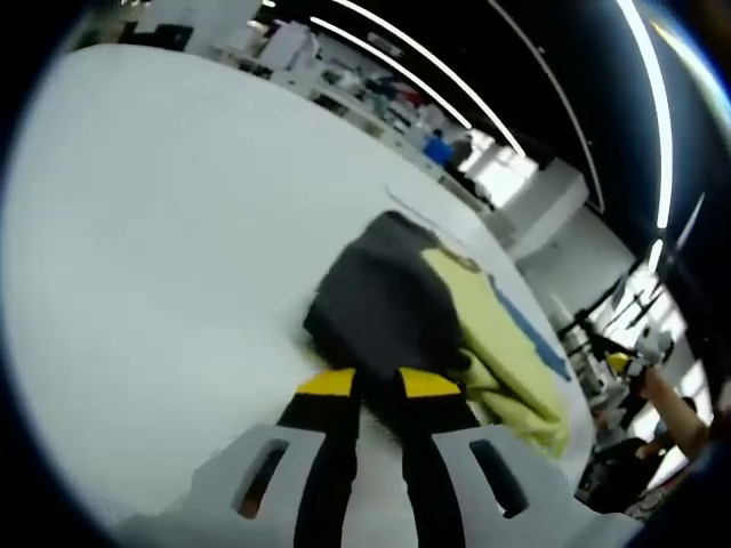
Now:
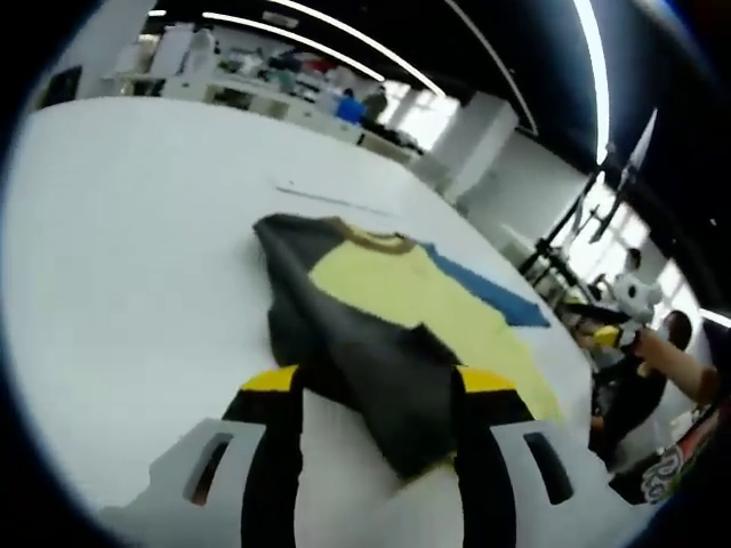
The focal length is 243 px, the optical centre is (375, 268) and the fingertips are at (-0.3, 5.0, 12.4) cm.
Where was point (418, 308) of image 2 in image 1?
[475, 319]
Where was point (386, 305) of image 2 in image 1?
[457, 305]
